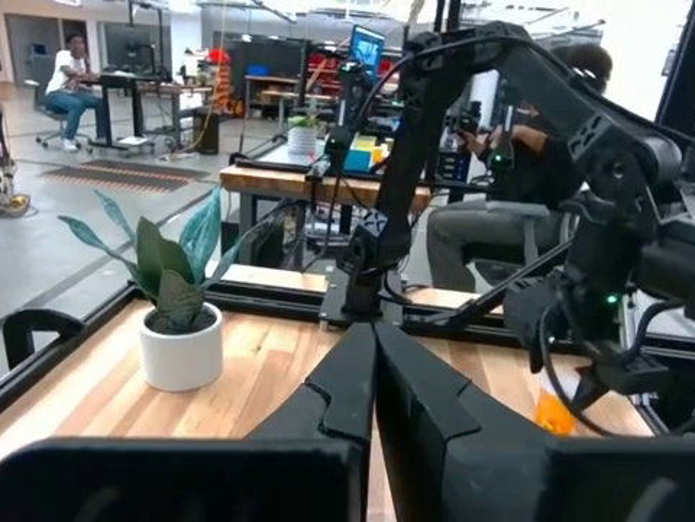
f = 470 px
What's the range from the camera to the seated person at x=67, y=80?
Approximately 4.85 m

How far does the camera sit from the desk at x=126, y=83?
Approximately 4.77 m

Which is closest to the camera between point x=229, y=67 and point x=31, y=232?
Point x=31, y=232

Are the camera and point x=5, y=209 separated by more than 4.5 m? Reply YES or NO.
NO

